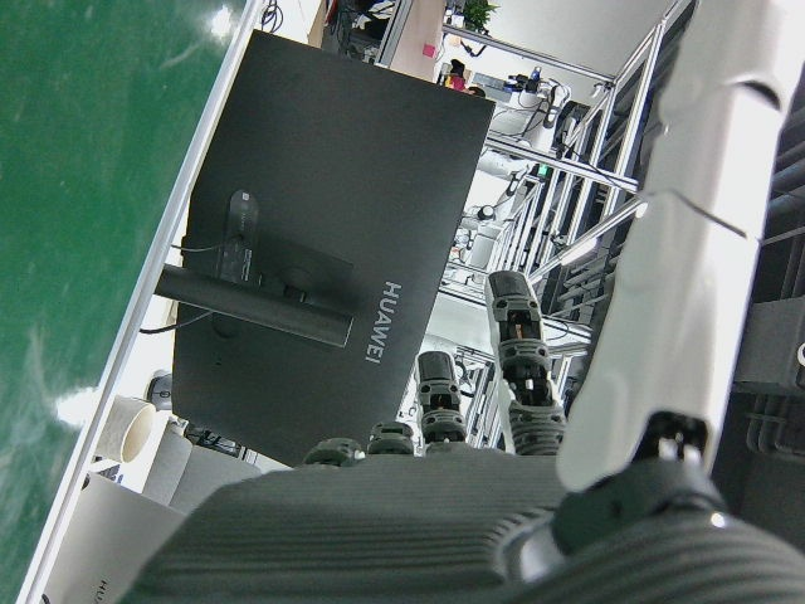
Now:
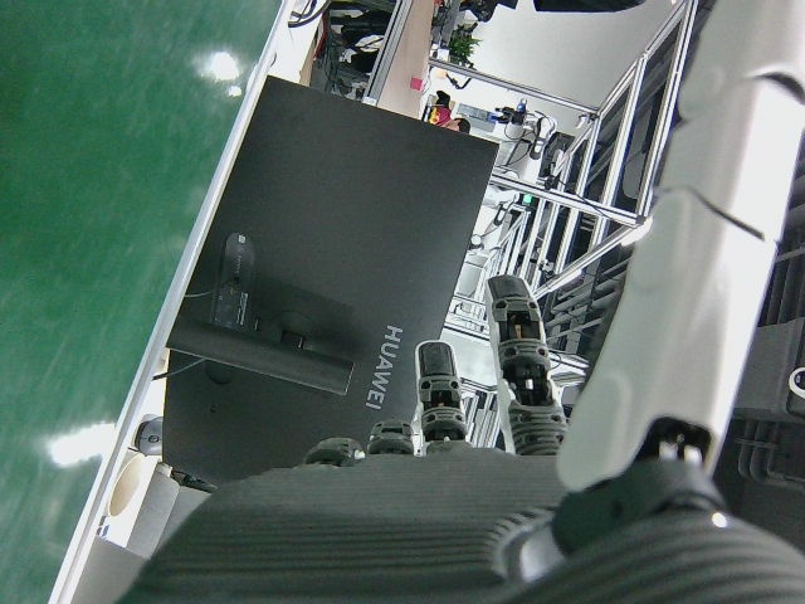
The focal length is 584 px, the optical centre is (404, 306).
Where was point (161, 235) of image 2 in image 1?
[152, 166]
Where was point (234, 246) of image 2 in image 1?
[238, 203]
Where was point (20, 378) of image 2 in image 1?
[24, 278]
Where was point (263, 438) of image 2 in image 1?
[267, 391]
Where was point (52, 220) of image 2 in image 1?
[48, 137]
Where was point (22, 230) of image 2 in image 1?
[21, 142]
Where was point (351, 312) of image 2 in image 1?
[351, 269]
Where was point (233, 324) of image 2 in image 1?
[238, 279]
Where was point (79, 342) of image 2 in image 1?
[77, 255]
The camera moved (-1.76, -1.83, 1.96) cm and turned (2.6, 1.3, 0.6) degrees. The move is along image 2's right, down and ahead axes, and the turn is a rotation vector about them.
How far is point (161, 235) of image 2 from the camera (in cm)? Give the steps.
Match in image 1: (152, 166)
Lens distortion: small
With the camera's turn undone = (152, 166) rotated by (-2.6, -1.3, -0.6) degrees = (137, 195)
Disparity in y = 195 - 235 = -40 px
Pixels from centre = 195 - 306 = -111 px
Depth = (focal length * move down - pixels from centre * move ahead) / disparity = (584 * (-1.83) - (-111) * 1.96) / (-40) = (-1068.72 - (-217.56)) / (-40) = -851.16 / (-40) = 21.3 cm
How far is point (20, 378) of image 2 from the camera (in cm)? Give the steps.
Match in image 1: (24, 278)
Lens distortion: small
With the camera's turn undone = (24, 278) rotated by (-2.6, -1.3, -0.6) degrees = (5, 308)
Disparity in y = 308 - 378 = -70 px
Pixels from centre = 308 - 306 = 2 px
Depth = (focal length * move down - pixels from centre * move ahead) / disparity = (584 * (-1.83) - 2 * 1.96) / (-70) = (-1068.72 - 3.92) / (-70) = -1072.64 / (-70) = 15.3 cm
